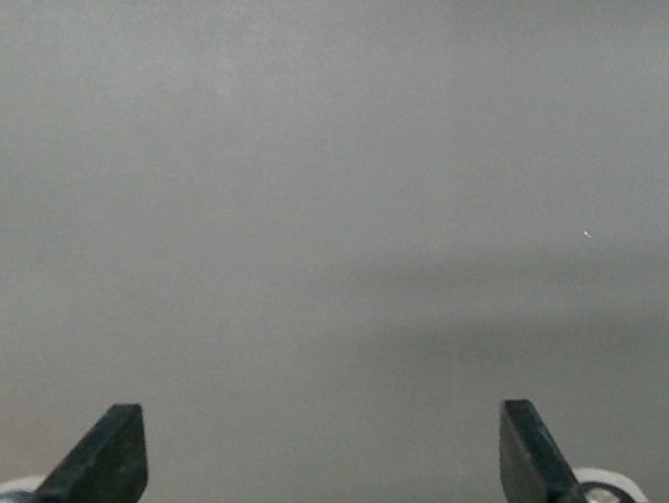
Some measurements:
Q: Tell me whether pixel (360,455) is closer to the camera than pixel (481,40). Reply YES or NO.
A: NO
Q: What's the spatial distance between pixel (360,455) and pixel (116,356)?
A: About 27.0 cm apart.
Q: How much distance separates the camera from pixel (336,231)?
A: Roughly 60.1 cm from the viewpoint.
